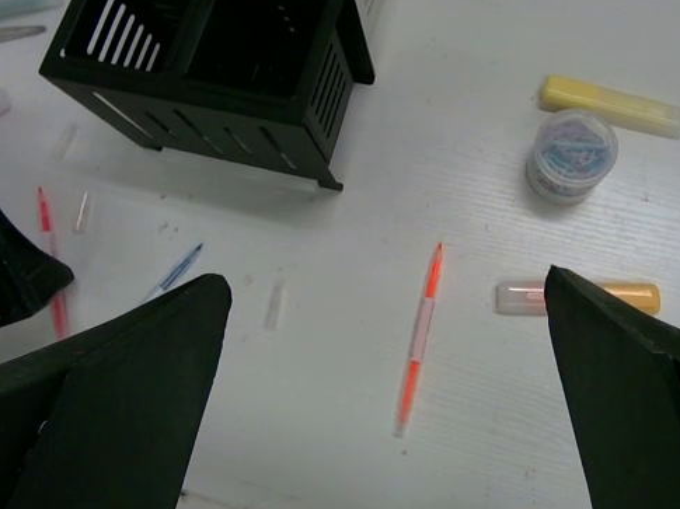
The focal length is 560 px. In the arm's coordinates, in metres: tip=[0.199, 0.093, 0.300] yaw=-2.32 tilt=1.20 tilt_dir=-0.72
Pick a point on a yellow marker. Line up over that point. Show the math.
Yellow marker: pixel (624, 110)
Spot straight below the gripper: (429, 355)
Gap right in the image ≈ 0.162 m
Gap up in the image ≈ 0.187 m
Image right, in the arm's axes = (cos(yaw), sin(yaw)) = (cos(-2.32), sin(-2.32)) = (-0.681, -0.732)
Image up, in the arm's axes = (-sin(yaw), cos(yaw)) = (0.732, -0.681)
Move = gap right × image right + gap up × image up = 0.162 × (-0.681, -0.732) + 0.187 × (0.732, -0.681) = (0.027, -0.246) m
Goal = tip + move = (0.199, 0.093) + (0.027, -0.246) = (0.226, -0.153) m
Length of the move = √(0.027² + (-0.246)²) = 0.247 m
Lined up before moving (within 0.02 m)? 0.247 ≥ 0.02, so no
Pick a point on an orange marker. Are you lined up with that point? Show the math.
Orange marker: pixel (425, 311)
Spot straight below the gripper: (429, 355)
Gap right in the image ≈ -0.002 m
Gap up in the image ≈ 0.032 m
Image right, in the arm's axes = (cos(yaw), sin(yaw)) = (cos(-2.32), sin(-2.32)) = (-0.681, -0.732)
Image up, in the arm's axes = (-sin(yaw), cos(yaw)) = (0.732, -0.681)
Move = gap right × image right + gap up × image up = -0.002 × (-0.681, -0.732) + 0.032 × (0.732, -0.681) = (0.025, -0.020) m
Goal = tip + move = (0.199, 0.093) + (0.025, -0.020) = (0.224, 0.073) m
Length of the move = √(0.025² + (-0.020)²) = 0.032 m
Lined up (within 0.02 m)? 0.032 ≥ 0.02, so no
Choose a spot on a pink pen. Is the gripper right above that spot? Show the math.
Pink pen: pixel (45, 222)
Spot straight below the gripper: (429, 355)
Gap right in the image ≈ -0.328 m
Gap up in the image ≈ 0.114 m
Image right, in the arm's axes = (cos(yaw), sin(yaw)) = (cos(-2.32), sin(-2.32)) = (-0.681, -0.732)
Image up, in the arm's axes = (-sin(yaw), cos(yaw)) = (0.732, -0.681)
Move = gap right × image right + gap up × image up = -0.328 × (-0.681, -0.732) + 0.114 × (0.732, -0.681) = (0.307, 0.162) m
Goal = tip + move = (0.199, 0.093) + (0.307, 0.162) = (0.506, 0.255) m
Length of the move = √(0.307² + 0.162²) = 0.347 m
Lined up (within 0.02 m)? 0.347 ≥ 0.02, so no
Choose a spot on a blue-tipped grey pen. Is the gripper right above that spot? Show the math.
Blue-tipped grey pen: pixel (182, 267)
Spot straight below the gripper: (429, 355)
Gap right in the image ≈ -0.200 m
Gap up in the image ≈ 0.072 m
Image right, in the arm's axes = (cos(yaw), sin(yaw)) = (cos(-2.32), sin(-2.32)) = (-0.681, -0.732)
Image up, in the arm's axes = (-sin(yaw), cos(yaw)) = (0.732, -0.681)
Move = gap right × image right + gap up × image up = -0.200 × (-0.681, -0.732) + 0.072 × (0.732, -0.681) = (0.189, 0.097) m
Goal = tip + move = (0.199, 0.093) + (0.189, 0.097) = (0.388, 0.190) m
Length of the move = √(0.189² + 0.097²) = 0.212 m
Lined up (within 0.02 m)? 0.212 ≥ 0.02, so no
